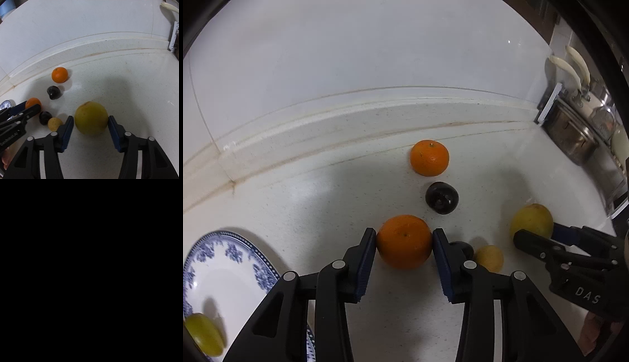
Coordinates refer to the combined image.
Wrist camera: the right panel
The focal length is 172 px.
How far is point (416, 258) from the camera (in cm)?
10.6
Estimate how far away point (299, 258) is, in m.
0.12
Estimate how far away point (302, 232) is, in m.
0.13
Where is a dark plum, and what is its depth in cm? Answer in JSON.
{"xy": [441, 198], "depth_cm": 14.4}
